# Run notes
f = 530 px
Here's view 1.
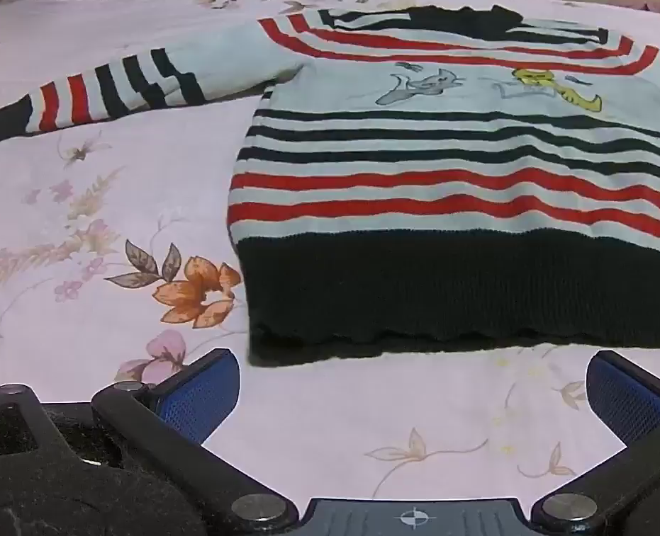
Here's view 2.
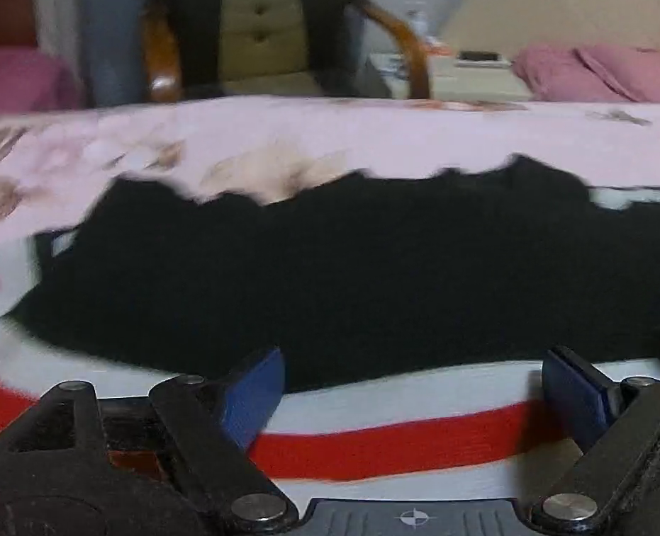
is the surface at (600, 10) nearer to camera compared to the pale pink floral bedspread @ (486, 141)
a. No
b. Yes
a. No
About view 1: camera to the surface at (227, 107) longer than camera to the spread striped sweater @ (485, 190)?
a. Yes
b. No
a. Yes
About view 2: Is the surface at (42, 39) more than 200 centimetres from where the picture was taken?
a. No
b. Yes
a. No
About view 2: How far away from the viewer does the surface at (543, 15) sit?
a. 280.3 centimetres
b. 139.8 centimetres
b. 139.8 centimetres
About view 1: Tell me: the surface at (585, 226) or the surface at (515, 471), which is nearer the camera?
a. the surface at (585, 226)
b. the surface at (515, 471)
b. the surface at (515, 471)
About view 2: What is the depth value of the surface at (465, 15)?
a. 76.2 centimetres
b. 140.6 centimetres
b. 140.6 centimetres
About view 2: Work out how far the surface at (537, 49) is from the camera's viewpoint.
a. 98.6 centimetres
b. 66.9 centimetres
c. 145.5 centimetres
c. 145.5 centimetres
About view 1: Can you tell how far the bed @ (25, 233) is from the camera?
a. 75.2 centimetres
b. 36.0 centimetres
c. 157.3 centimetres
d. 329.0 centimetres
b. 36.0 centimetres
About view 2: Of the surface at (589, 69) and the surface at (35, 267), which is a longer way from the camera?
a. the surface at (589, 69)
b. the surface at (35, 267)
a. the surface at (589, 69)
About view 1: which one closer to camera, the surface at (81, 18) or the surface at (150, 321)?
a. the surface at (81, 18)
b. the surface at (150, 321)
b. the surface at (150, 321)
